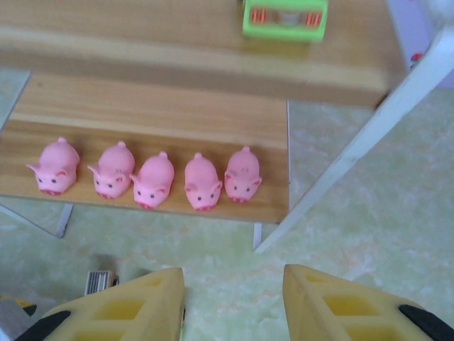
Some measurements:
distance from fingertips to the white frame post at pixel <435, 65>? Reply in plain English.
Distance from the claw tips to the white frame post at pixel <435, 65> is estimated at 0.094 m.
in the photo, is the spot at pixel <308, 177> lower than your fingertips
No.
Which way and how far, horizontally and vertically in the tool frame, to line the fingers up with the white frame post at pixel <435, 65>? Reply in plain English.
The sideways and vertical offset from the gripper's axis to the white frame post at pixel <435, 65> is 0.063 m right and 0.066 m up.
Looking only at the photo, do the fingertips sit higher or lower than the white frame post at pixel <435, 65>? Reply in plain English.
The fingertips are lower in the photo.
